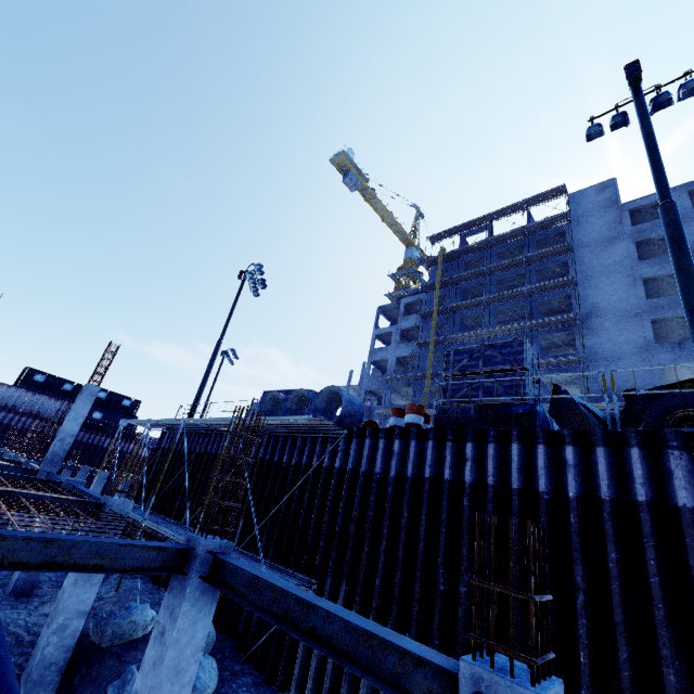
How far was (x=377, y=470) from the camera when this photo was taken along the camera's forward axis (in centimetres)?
937

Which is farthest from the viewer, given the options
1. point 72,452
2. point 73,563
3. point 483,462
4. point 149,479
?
point 72,452

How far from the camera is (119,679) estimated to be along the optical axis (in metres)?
7.38

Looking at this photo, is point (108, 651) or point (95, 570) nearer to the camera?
point (95, 570)

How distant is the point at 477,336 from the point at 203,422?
2989cm

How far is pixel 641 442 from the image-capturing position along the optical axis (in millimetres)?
6160

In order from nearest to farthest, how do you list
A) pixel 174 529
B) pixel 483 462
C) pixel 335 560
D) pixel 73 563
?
pixel 73 563, pixel 483 462, pixel 335 560, pixel 174 529

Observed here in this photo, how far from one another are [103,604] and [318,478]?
8.15 metres

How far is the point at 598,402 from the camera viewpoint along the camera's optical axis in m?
27.2

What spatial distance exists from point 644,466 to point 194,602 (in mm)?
7801

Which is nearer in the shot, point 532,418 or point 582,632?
point 582,632

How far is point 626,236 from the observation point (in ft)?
103

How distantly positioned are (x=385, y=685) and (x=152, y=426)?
20.6 metres

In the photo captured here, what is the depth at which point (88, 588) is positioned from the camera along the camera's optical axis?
8359mm

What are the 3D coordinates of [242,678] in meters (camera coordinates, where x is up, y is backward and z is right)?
(-8.33, -8.73, -2.63)

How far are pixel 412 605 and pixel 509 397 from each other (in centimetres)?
504

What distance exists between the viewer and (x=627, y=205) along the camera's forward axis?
3269 centimetres

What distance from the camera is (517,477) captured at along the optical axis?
713cm

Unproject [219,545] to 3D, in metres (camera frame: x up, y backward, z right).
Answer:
(-3.37, -5.88, -2.16)

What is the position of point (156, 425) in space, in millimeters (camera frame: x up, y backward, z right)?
(-4344, -19172, -10515)

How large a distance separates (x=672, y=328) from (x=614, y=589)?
32804 millimetres

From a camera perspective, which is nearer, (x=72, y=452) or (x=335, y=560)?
(x=335, y=560)

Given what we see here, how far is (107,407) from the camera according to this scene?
140 ft
